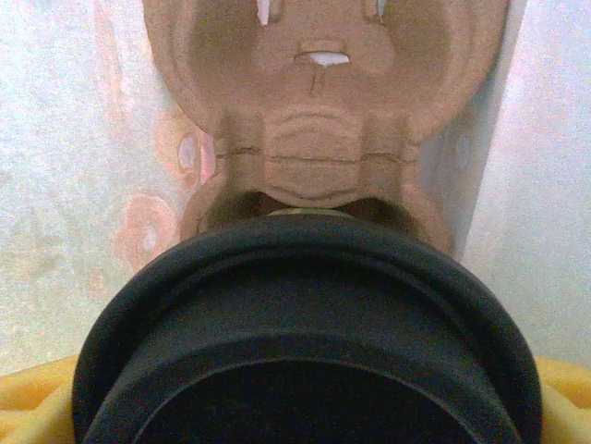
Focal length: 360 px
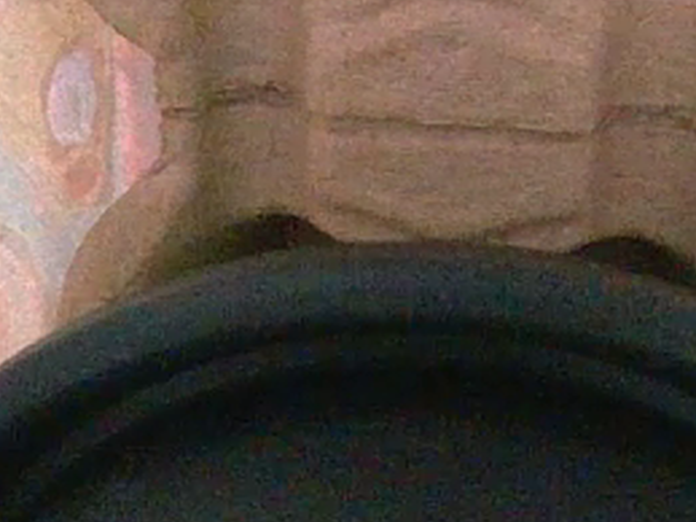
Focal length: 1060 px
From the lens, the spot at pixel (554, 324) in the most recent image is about 66 mm away.
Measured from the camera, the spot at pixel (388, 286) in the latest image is 67 mm away.
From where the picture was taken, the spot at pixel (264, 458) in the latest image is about 65 mm away.
